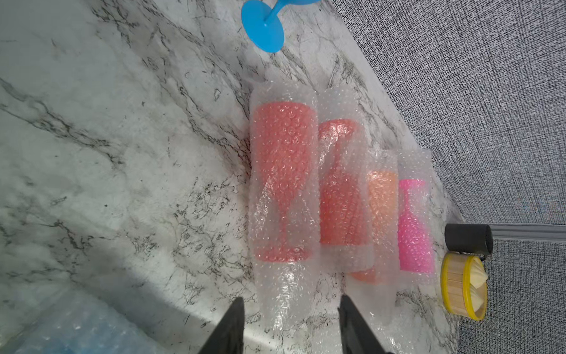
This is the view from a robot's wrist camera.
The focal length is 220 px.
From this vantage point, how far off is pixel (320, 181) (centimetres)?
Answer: Approximately 31.3 centimetres.
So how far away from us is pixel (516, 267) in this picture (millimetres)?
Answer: 680 millimetres, roughly.
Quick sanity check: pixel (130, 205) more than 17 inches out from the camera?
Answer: No
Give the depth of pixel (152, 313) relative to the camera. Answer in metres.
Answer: It's 0.218 metres away.
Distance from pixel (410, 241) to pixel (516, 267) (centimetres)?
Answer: About 60.2 centimetres.
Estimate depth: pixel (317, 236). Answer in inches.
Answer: That's 10.0 inches.
